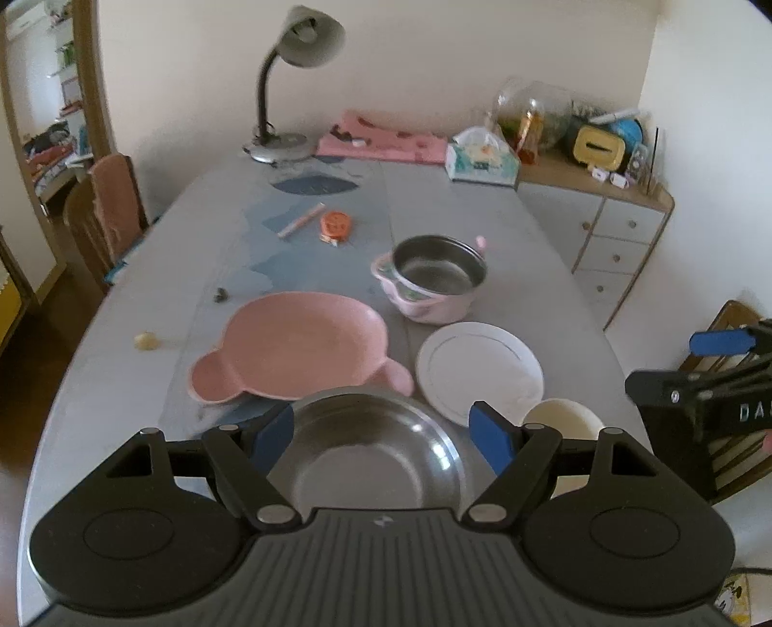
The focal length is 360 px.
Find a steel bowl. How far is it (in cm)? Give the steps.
Position in the image: (433, 264)
Edge pixels: (394, 265), (487, 265)
Size in pixels = 487 − 394 = 93 px
Physical size ≈ 12.2 cm
Distance from the camera = focal length × physical size ÷ size in pixels = 360 × 12.2 ÷ 93 = 47.2 cm
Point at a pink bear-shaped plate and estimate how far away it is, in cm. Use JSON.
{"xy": [288, 345], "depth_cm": 42.6}
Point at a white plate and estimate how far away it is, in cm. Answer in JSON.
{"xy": [470, 362], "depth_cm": 42.8}
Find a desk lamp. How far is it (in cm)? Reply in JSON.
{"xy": [312, 37], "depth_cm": 57.5}
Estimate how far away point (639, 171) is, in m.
0.88
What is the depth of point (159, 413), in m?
0.35
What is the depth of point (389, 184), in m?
0.75
